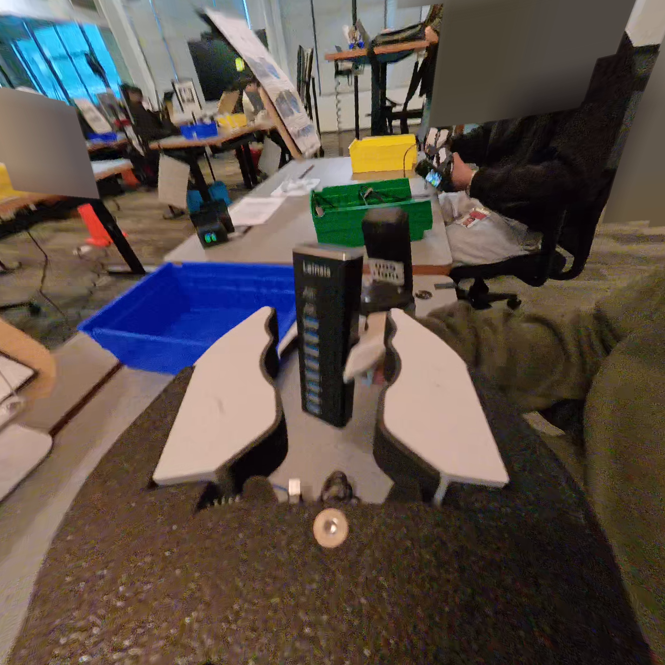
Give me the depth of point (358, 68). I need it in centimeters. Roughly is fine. Roughly 250 cm from the viewpoint.
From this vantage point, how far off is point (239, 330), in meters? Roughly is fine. I'd say 0.11 m.
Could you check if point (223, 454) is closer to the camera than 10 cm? yes
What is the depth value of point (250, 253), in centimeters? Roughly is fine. It's roughly 78 cm from the lens.
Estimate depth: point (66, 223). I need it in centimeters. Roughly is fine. The camera is 364 cm from point (66, 223).
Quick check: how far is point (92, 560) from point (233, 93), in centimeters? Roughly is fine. Best guess: 400 cm.
